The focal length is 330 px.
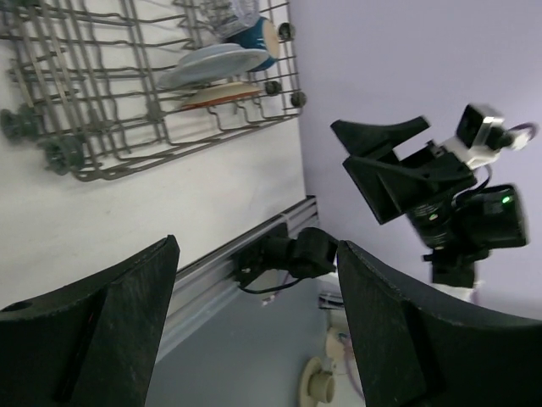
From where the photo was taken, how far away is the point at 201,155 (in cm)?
51.9

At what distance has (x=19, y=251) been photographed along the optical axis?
0.307m

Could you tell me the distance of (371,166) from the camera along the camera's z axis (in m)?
0.330

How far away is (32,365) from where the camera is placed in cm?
6.1

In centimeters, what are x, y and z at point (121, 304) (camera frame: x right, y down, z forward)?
(-4.3, 2.8, 9.5)

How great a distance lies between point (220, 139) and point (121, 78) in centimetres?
18.8

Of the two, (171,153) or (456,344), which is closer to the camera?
(456,344)

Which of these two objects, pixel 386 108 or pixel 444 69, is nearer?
pixel 444 69

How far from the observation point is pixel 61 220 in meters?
0.339

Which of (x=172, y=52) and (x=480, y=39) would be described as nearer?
(x=172, y=52)

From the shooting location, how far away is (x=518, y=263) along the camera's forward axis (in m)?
0.710

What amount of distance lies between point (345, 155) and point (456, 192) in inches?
20.29

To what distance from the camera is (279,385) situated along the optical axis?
0.736 meters

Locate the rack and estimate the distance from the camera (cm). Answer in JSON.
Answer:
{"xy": [128, 102], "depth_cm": 40.2}

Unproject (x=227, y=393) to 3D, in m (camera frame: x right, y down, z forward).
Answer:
(-0.074, 0.328, 0.575)

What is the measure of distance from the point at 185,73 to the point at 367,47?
0.521 metres

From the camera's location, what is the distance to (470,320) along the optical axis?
6.1cm

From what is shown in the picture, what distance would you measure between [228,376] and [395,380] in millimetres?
566
